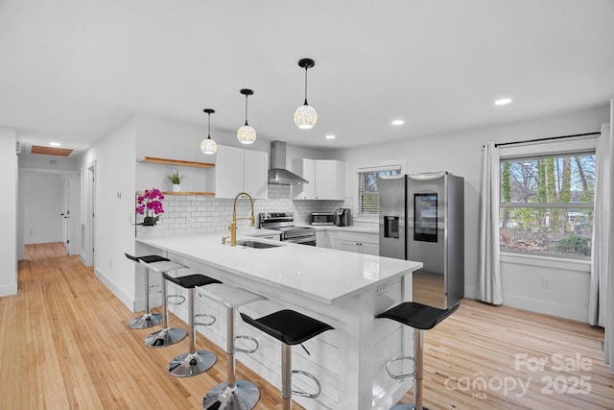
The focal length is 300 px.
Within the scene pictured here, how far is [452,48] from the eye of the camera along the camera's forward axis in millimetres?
2041

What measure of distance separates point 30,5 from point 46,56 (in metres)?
0.68

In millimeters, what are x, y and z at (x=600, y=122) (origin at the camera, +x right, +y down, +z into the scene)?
(3152, -887, 3264)

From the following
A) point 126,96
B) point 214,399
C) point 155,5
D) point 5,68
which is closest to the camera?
point 155,5

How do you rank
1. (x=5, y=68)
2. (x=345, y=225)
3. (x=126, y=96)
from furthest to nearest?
(x=345, y=225), (x=126, y=96), (x=5, y=68)

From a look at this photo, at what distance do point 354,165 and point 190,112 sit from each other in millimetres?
3115

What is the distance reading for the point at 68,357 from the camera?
2.60 m

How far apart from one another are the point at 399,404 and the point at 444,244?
2135mm

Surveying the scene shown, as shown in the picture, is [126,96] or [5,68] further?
[126,96]

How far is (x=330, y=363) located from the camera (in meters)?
1.83

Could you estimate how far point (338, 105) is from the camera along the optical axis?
10.7 feet

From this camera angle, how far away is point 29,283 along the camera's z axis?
483 centimetres

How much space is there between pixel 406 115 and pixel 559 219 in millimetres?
2209

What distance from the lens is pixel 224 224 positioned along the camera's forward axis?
14.4 ft

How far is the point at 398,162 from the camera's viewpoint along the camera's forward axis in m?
4.98

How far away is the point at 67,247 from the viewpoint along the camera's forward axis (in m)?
7.36

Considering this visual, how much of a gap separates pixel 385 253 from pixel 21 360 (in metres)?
3.93

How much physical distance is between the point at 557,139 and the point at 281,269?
3626 mm

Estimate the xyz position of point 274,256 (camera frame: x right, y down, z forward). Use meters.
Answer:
(-0.26, 0.41, 2.41)

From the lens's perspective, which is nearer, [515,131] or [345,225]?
[515,131]

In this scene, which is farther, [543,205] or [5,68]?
[543,205]

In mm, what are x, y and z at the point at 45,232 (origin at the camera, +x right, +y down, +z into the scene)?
(-7725, 822, 8969)

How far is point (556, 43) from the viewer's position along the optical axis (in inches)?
77.7
